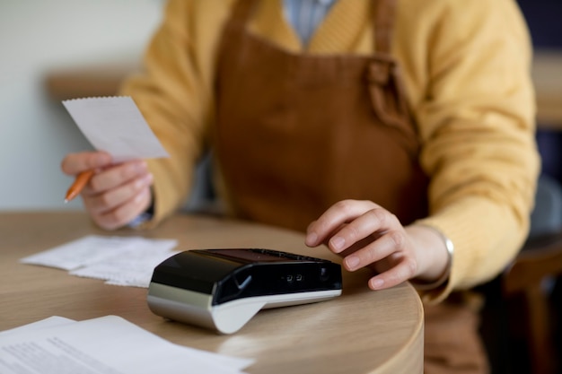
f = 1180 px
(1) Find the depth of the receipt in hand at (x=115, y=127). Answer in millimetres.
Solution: Roughly 1060 mm.
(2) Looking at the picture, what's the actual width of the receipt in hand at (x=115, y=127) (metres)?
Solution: About 0.053 m, judging by the image.
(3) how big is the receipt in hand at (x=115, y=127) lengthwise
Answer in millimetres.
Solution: It's about 105 mm long.
